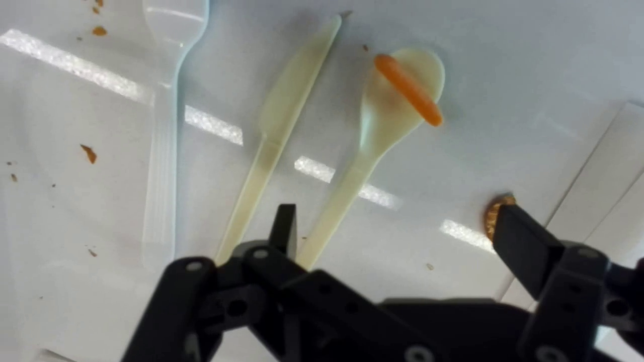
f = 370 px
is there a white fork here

Yes.

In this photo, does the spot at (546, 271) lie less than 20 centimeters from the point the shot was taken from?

Yes.

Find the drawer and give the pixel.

I'd need a view that shows the drawer, and this one doesn't.

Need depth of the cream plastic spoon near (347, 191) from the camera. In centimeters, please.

19.9 centimeters or so.

